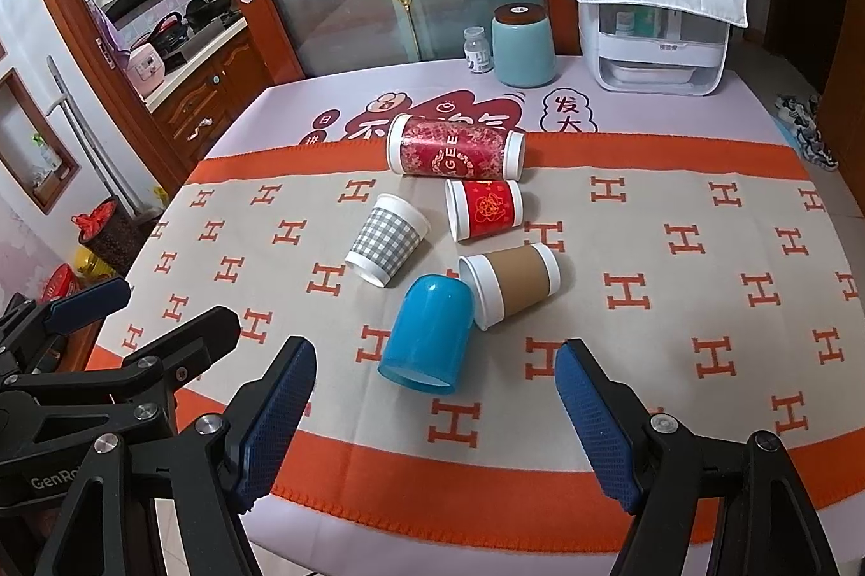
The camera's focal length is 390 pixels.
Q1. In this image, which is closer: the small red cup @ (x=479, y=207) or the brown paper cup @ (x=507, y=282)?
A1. brown paper cup

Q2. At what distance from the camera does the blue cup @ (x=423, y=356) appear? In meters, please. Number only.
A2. 0.323

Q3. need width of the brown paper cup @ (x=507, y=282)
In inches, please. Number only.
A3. 2.3

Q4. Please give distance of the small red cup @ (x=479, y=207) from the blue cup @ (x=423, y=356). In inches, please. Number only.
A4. 6.8

